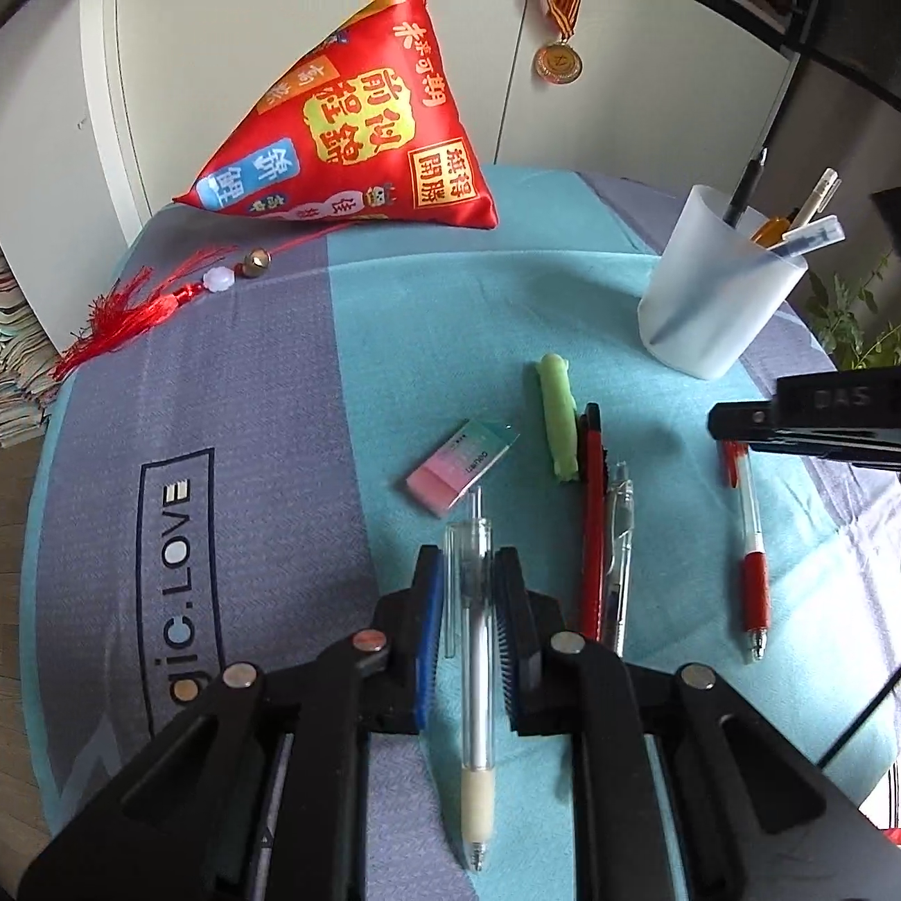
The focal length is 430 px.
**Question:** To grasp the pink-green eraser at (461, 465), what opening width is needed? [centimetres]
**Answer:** Approximately 2.1 cm

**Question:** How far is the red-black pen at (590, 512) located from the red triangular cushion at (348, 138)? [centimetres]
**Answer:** Approximately 22.9 cm

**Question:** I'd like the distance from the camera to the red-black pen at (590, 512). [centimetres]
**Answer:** Approximately 16.1 cm

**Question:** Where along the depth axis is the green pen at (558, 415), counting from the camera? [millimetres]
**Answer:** Approximately 185 mm

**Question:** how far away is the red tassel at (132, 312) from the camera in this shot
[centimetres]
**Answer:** Approximately 18.4 cm

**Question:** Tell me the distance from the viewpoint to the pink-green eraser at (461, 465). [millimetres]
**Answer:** Approximately 165 mm

